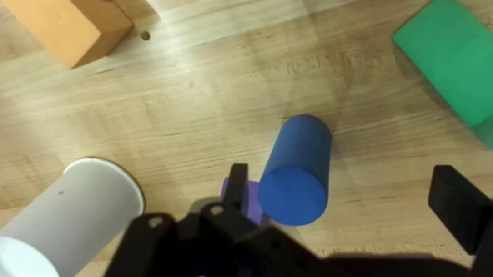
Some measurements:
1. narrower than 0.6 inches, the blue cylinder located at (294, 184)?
No.
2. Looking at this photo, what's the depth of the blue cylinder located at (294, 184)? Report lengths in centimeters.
Approximately 17 centimeters.
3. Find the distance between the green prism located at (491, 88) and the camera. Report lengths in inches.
Approximately 6 inches.
